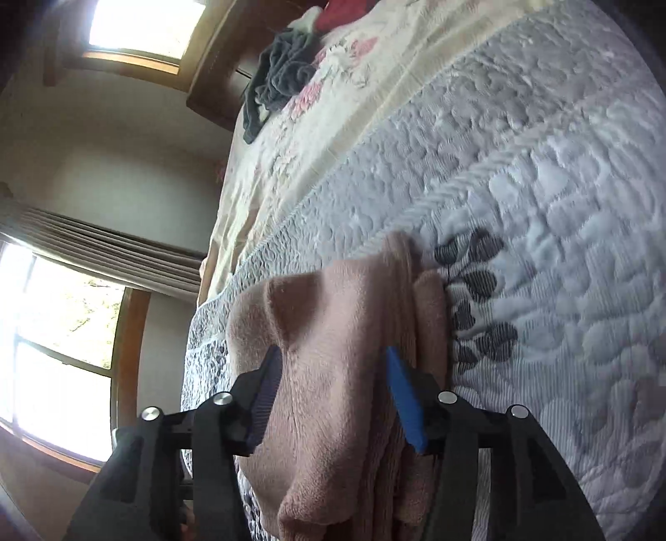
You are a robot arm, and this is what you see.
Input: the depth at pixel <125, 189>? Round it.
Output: 131 centimetres
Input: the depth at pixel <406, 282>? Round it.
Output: 16 centimetres
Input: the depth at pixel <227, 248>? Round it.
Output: 81 centimetres
